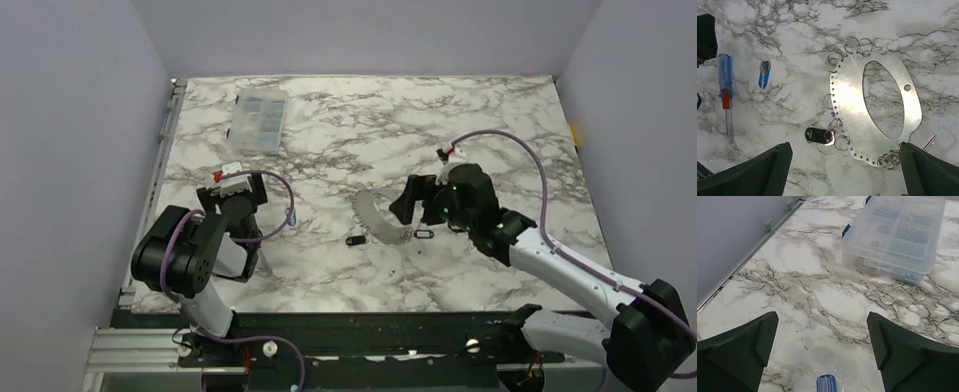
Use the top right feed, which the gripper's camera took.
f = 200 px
Please work out how wide the dark-headed key seen at [819, 135] is. (in millimeters) Answer in JSON. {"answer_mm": 22}
How wide is the flat shiny metal plate seen at [878, 98] from the gripper's point of view in millimeters? Answer in JSON. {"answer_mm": 113}
How much is the distance from the dark-headed key seen at [819, 135] to the silver key blade seen at [930, 142] in millimeters? Answer in JSON. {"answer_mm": 160}
